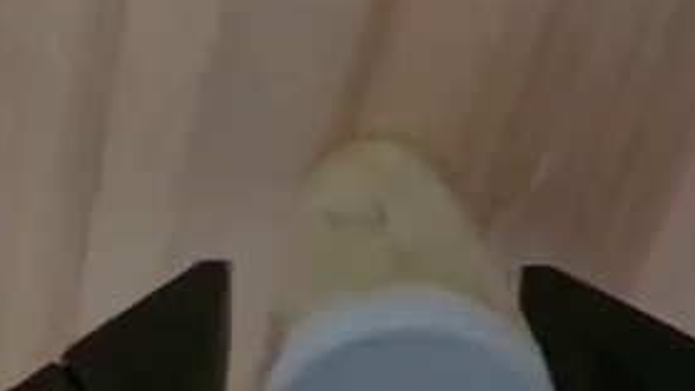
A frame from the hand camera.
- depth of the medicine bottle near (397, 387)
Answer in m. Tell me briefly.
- That's 0.059 m.
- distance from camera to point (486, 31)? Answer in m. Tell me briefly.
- Looks like 0.110 m.
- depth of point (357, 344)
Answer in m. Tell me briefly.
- That's 0.058 m.
